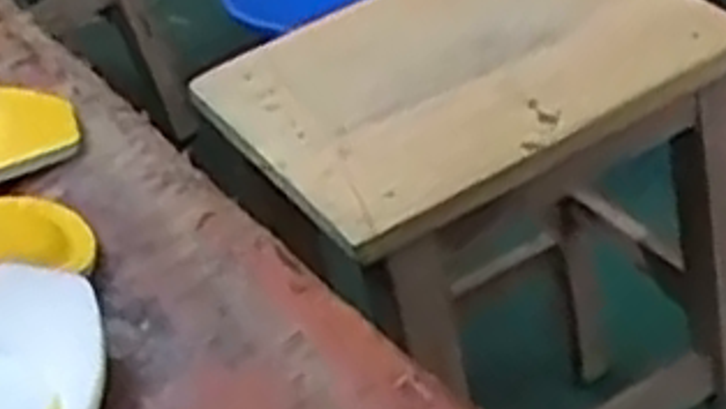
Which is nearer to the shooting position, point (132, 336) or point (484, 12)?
point (132, 336)

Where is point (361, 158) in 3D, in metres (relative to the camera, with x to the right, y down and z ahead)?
(-0.001, -0.030, 0.865)

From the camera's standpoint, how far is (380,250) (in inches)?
31.63

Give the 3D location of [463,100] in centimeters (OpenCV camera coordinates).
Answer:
(6.8, -7.0, 90.5)

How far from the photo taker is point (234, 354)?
1.463 ft

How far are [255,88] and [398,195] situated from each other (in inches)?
6.50

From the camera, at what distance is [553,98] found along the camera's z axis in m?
0.87

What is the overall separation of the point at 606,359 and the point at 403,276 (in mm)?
534

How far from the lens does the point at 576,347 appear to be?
134.4 centimetres

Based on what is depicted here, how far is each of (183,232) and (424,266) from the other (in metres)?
0.35

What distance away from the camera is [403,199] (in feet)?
2.68

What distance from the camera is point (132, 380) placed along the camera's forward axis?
44.6 centimetres

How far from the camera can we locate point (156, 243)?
49.5 centimetres

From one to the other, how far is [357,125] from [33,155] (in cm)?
38.2

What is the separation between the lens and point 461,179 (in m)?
0.82

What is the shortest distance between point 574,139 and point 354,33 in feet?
0.68

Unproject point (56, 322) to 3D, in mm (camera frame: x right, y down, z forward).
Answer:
(-98, 38, 439)

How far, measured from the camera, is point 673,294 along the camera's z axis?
3.694ft

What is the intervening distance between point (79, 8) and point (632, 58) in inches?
33.59

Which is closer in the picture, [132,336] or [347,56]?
[132,336]

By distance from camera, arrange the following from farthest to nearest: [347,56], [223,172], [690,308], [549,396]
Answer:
1. [223,172]
2. [549,396]
3. [690,308]
4. [347,56]

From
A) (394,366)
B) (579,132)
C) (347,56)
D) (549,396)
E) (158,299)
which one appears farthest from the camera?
(549,396)

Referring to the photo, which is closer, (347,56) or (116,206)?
(116,206)
